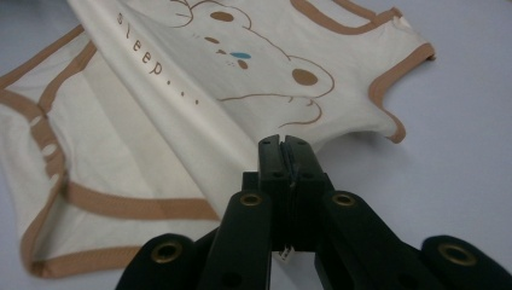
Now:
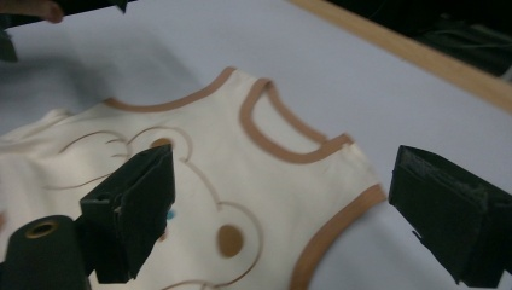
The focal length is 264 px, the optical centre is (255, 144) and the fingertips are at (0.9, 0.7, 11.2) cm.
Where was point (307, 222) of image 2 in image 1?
[368, 72]
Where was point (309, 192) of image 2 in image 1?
[366, 54]
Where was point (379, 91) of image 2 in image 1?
out of view
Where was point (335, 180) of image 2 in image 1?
[387, 45]
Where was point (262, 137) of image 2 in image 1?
[315, 14]
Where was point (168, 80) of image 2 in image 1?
out of view
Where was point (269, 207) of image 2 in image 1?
[332, 62]
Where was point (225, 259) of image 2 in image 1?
[304, 86]
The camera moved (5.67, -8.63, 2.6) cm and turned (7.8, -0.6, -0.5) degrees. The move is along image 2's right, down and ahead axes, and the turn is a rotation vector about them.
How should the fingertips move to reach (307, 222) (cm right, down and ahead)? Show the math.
In image 1: (368, 72)
Lens distortion: small
Corrected for the turn = (368, 72) rotated by (-7.8, 0.6, 0.5) degrees = (369, 110)
Parallax in y = 110 - 222 = -112 px
Pixels from centre = 110 - 144 = -34 px
Depth = (focal length · move down - pixels from centre · move ahead) / parallax = (264 · (-8.63) - (-34) · 2.6) / (-112) = (-2278.32 - (-88.4)) / (-112) = -2189.92 / (-112) = 19.6 cm
Right of the camera = (x - centre x) · depth / focal length = (307 - 255) · 19.6 / 264 = 3.9 cm
Down from the camera = (y - centre y) · depth / focal length = (222 - 144) · 19.6 / 264 = 5.8 cm
From the fingertips = (right, down, depth) - fingertips = (3.9, 5.8, 19.6) - (0.9, 0.7, 11.2) = (3.0, 5.1, 8.4) cm
Between the fingers? no
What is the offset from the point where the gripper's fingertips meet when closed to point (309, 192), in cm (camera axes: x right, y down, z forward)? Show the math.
In image 1: (366, 54)
Lens distortion: small
Corrected for the turn = (366, 54) rotated by (-7.8, 0.6, 0.5) degrees = (366, 93)
Parallax in y = 93 - 192 = -99 px
Pixels from centre = 93 - 144 = -51 px
Depth = (focal length · move down - pixels from centre · move ahead) / parallax = (264 · (-8.63) - (-51) · 2.6) / (-99) = (-2278.32 - (-132.6)) / (-99) = -2145.72 / (-99) = 21.7 cm
Right of the camera = (x - centre x) · depth / focal length = (309 - 255) · 21.7 / 264 = 4.4 cm
Down from the camera = (y - centre y) · depth / focal length = (192 - 144) · 21.7 / 264 = 3.9 cm
From the fingertips = (right, down, depth) - fingertips = (4.4, 3.9, 21.7) - (0.9, 0.7, 11.2) = (3.5, 3.2, 10.5) cm
Between the fingers? no
